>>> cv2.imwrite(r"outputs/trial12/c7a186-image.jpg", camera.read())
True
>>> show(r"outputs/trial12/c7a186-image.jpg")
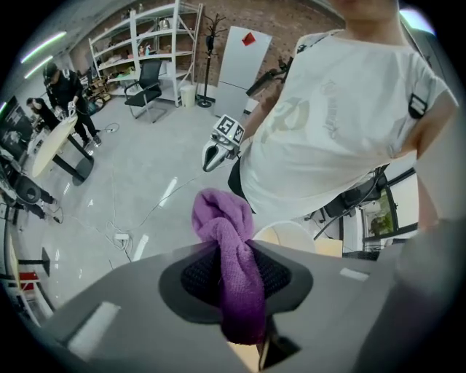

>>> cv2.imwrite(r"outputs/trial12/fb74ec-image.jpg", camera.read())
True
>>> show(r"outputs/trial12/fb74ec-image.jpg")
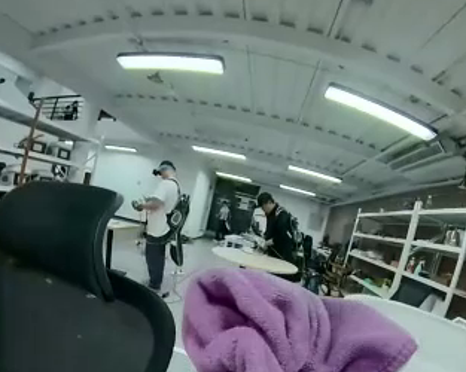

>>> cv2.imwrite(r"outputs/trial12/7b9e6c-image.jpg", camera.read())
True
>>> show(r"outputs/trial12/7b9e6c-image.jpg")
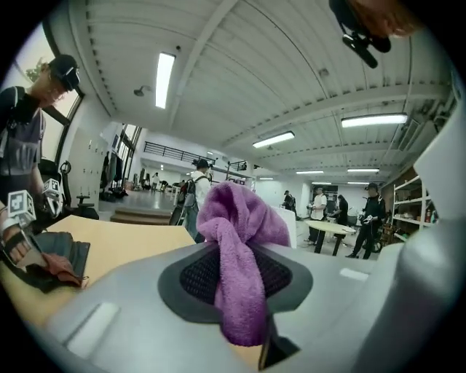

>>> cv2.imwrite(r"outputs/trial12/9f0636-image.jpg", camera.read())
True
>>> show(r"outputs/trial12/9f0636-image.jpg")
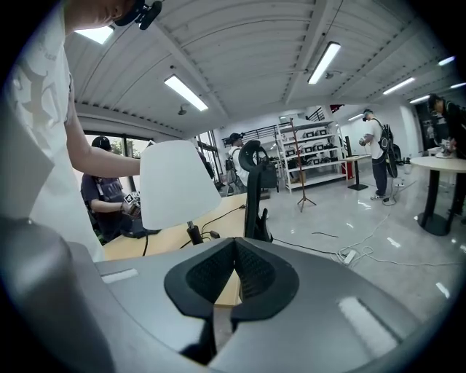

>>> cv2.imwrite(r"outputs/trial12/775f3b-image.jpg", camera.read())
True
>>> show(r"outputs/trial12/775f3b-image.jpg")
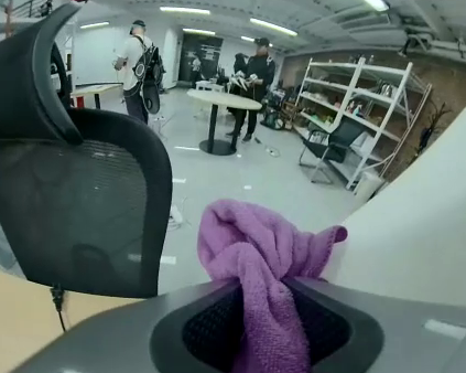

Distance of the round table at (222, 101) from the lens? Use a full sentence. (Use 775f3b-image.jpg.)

The z-distance from the camera to the round table at (222, 101) is 1.80 metres.

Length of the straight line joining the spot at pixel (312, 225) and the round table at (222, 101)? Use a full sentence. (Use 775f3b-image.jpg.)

The direct distance between the spot at pixel (312, 225) and the round table at (222, 101) works out to 1.65 metres.

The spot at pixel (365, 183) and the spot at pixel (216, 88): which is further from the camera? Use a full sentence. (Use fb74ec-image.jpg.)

In terms of distance to the camera, between the spot at pixel (365, 183) and the spot at pixel (216, 88) the larger belongs to the spot at pixel (365, 183).

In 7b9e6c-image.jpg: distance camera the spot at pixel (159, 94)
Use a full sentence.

As far as I can tell, the spot at pixel (159, 94) is 1.26 metres from the camera.

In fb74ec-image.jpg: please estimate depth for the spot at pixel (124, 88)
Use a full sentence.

The image puts the spot at pixel (124, 88) at a depth of 3.86 metres.

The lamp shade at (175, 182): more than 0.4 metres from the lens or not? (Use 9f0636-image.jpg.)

no

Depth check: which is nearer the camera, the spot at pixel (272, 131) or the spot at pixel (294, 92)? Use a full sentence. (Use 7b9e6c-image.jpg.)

In the comparison between the spot at pixel (272, 131) and the spot at pixel (294, 92), the closer to the camera is the spot at pixel (294, 92).

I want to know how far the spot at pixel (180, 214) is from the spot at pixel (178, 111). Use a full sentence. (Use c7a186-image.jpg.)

The straight-line distance between the spot at pixel (180, 214) and the spot at pixel (178, 111) is 1.92 metres.

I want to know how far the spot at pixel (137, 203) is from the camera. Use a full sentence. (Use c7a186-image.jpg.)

As far as I can tell, the spot at pixel (137, 203) is 1.05 metres from the camera.

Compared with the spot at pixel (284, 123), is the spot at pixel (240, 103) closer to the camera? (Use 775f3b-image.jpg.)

yes

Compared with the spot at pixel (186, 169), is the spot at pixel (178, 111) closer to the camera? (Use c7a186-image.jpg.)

no

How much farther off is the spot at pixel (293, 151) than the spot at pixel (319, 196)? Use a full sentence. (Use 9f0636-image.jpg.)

Seen from the camera, the spot at pixel (293, 151) lies further off than the spot at pixel (319, 196) by about 0.74 metres.

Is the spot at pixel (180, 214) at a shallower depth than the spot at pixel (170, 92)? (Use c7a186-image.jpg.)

yes

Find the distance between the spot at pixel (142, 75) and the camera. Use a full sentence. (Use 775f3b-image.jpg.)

Relative to the camera, the spot at pixel (142, 75) sits at a depth of 1.84 metres.

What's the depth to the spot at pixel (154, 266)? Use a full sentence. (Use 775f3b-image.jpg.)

As far as I can tell, the spot at pixel (154, 266) is 0.22 metres from the camera.

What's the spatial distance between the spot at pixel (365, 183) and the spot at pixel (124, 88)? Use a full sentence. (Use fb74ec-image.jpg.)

The segment joining the spot at pixel (365, 183) and the spot at pixel (124, 88) has a length of 5.27 metres.

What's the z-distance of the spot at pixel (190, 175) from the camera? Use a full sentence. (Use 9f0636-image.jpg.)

The range from the camera to the spot at pixel (190, 175) is 0.21 metres.

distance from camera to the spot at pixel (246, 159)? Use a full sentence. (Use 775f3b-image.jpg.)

The z-distance from the camera to the spot at pixel (246, 159) is 2.38 metres.

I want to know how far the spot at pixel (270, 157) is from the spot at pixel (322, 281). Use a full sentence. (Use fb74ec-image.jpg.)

From the spot at pixel (270, 157) to the spot at pixel (322, 281) it is 3.09 metres.

